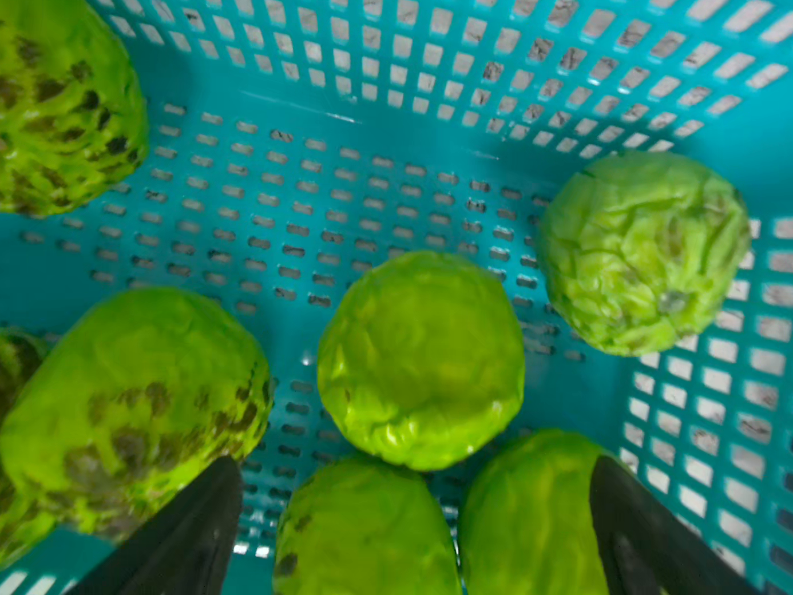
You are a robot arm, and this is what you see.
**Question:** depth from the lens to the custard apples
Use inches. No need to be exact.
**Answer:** Roughly 5 inches.

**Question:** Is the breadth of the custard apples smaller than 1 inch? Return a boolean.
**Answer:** False

